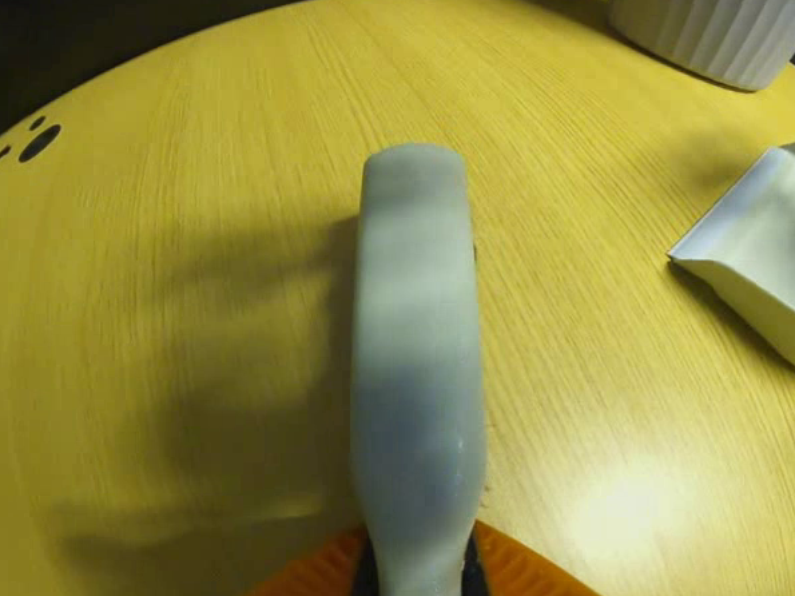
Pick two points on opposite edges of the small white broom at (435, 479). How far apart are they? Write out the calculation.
Physical span ~ 3.5 cm
Edges: (353, 479), (483, 479)
Apparent span = 483 - 353 = 130 px
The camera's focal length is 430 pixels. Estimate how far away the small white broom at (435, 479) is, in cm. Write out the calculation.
Depth = focal length * physical span / apparent span = 430 * 3.5 / 130 = 11.6 cm
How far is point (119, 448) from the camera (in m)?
0.150
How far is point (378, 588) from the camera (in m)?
0.102
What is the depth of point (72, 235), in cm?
19.1
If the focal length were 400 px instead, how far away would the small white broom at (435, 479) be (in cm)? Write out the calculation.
Depth = focal length * physical span / apparent span = 400 * 3.5 / 130 = 10.8 cm
